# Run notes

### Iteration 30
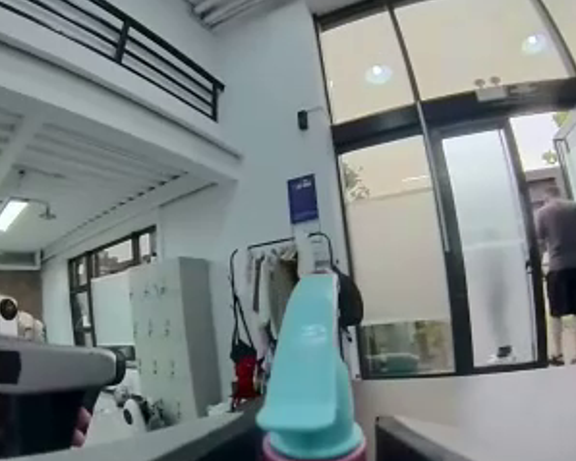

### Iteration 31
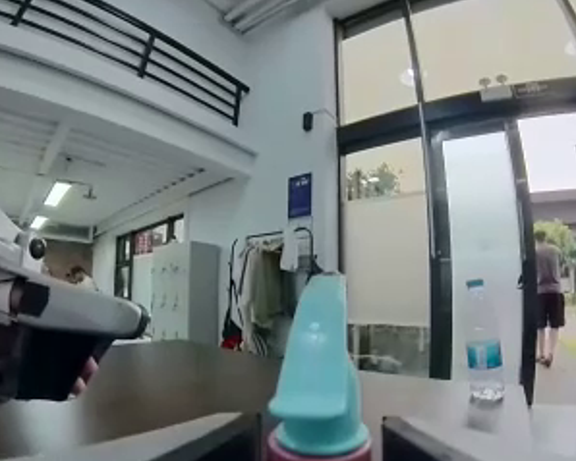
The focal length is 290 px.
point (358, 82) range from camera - 3.11m
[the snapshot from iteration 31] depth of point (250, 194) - 3.39m
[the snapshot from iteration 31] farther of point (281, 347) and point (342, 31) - Point (342, 31)
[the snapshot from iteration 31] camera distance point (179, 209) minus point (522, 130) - 2.46m
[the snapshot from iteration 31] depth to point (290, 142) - 3.15m
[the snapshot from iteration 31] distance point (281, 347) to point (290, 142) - 2.15m
